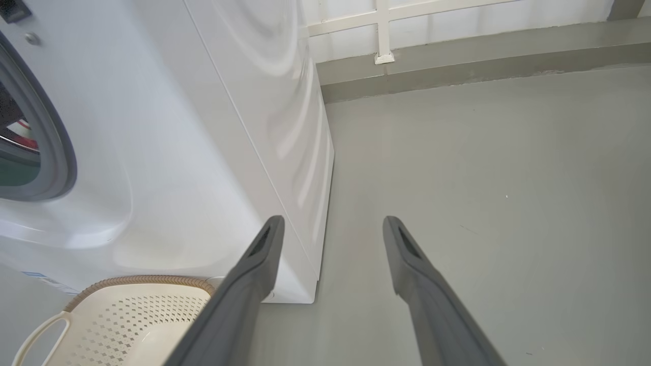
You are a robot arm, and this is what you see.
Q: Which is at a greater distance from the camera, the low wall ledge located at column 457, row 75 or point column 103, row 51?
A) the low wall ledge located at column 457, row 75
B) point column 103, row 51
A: A
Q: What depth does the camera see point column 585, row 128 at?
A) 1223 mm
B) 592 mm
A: B
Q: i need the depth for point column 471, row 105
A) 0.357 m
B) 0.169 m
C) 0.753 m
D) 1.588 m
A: C
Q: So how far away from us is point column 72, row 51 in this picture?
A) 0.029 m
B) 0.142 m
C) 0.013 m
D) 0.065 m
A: B
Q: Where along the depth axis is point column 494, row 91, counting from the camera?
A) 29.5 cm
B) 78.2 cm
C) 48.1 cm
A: B
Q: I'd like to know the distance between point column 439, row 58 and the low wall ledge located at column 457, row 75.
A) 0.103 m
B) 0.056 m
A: A
